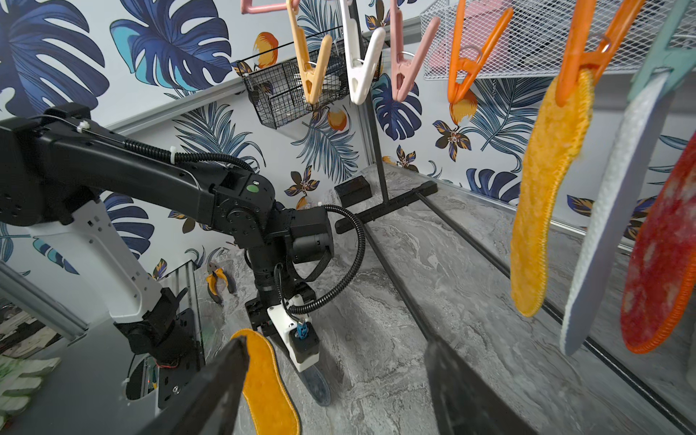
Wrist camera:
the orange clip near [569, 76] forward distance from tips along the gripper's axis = 0.10m
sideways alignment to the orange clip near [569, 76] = Right by 0.14m
